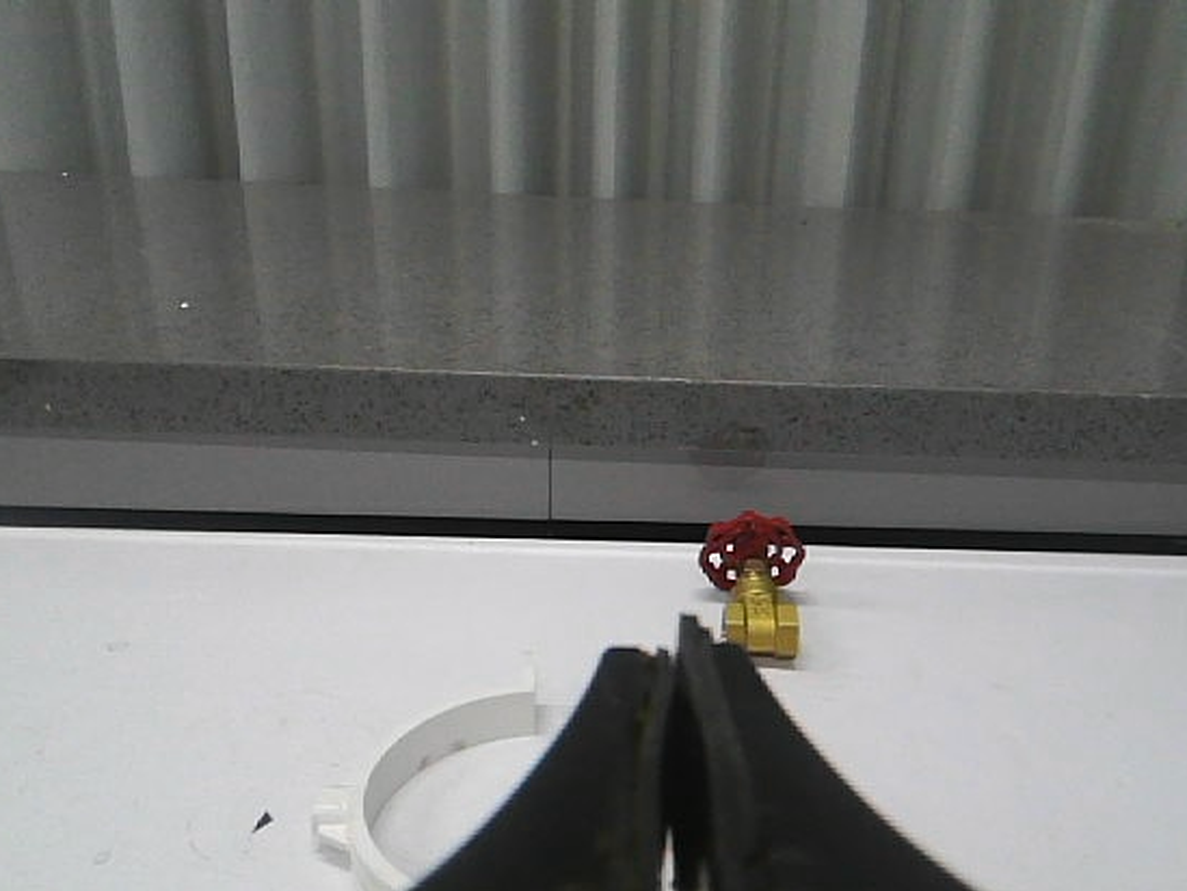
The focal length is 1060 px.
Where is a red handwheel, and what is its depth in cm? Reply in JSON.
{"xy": [766, 539], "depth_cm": 51.8}
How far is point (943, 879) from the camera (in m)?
0.073
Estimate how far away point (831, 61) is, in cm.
99.9
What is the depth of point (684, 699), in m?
0.117
